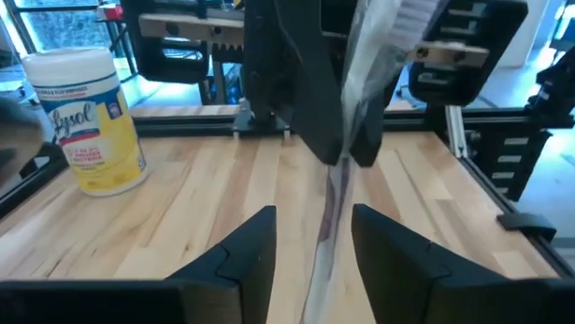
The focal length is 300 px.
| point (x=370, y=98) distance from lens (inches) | 3.9 |
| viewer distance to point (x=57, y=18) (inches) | 170.1 |
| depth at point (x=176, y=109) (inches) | 31.6 |
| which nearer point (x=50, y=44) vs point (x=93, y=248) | point (x=93, y=248) |
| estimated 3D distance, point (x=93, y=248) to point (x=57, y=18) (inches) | 213.5 |
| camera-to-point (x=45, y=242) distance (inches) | 15.8 |
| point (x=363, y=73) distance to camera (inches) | 3.8 |
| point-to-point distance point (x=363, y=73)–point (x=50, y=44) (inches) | 231.6 |
